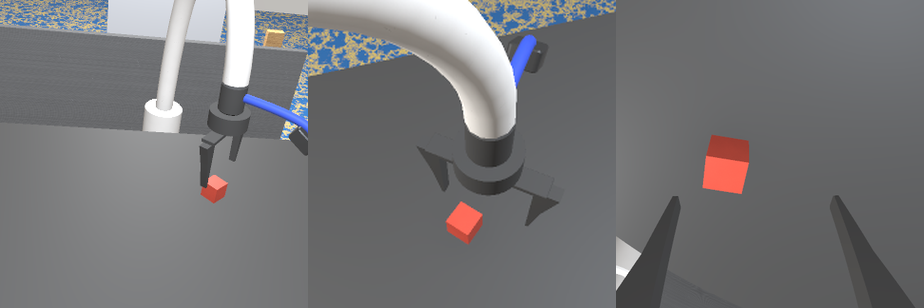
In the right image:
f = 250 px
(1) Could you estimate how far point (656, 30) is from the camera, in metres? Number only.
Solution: 0.152
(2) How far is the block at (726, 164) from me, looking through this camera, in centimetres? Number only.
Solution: 18.3
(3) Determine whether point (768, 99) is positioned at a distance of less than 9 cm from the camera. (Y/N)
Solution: N
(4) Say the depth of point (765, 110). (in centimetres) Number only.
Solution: 19.6
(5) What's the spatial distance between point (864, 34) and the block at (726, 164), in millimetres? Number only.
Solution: 146
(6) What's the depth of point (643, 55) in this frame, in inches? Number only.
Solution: 6.3
